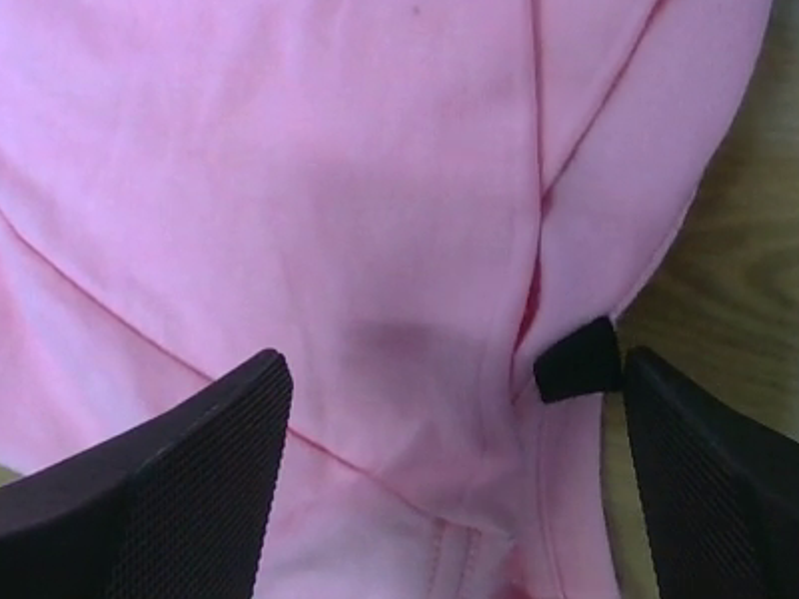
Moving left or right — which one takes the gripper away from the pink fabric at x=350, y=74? Right.
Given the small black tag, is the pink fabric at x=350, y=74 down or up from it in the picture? Up.
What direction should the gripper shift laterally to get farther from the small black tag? Left.
